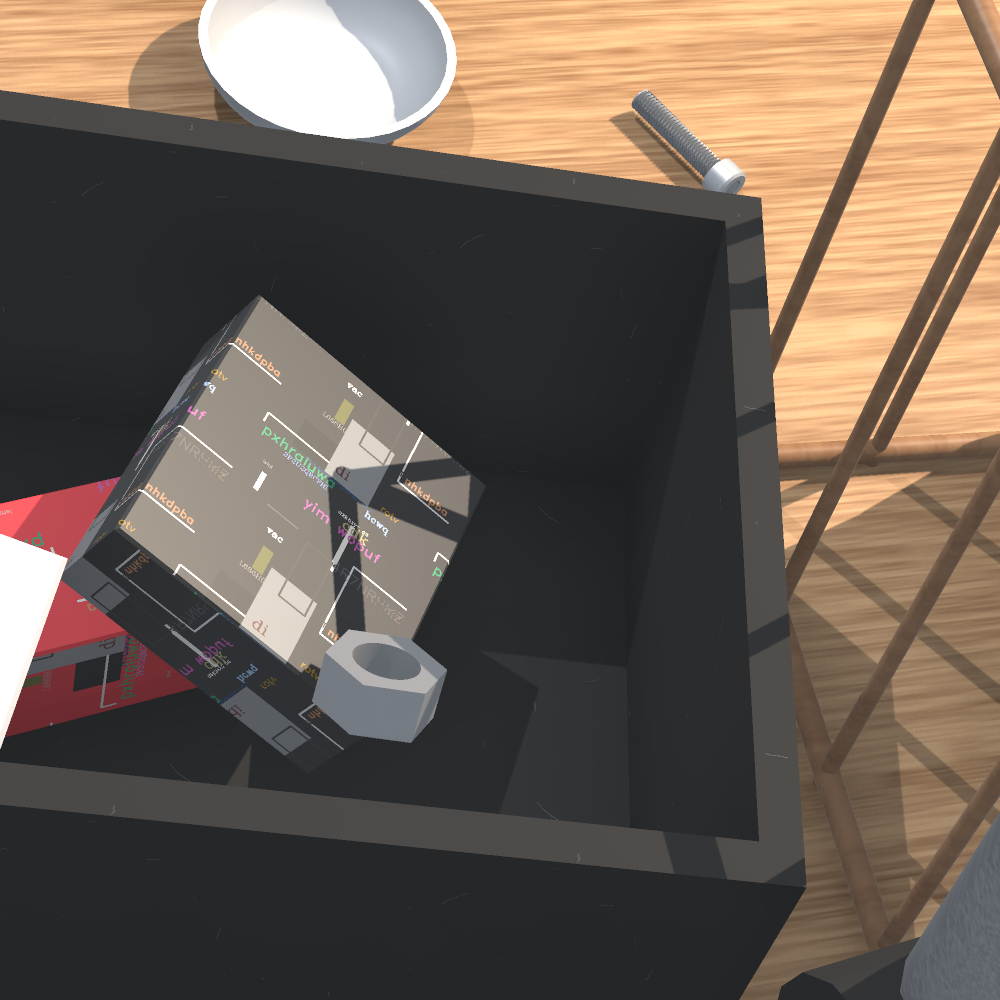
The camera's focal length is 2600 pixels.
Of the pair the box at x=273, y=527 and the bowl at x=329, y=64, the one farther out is the bowl.
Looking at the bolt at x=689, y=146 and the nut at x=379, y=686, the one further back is the bolt.
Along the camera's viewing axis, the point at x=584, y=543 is 744 millimetres out.
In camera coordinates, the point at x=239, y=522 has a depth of 624 millimetres.
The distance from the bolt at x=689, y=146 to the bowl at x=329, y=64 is 119 millimetres.
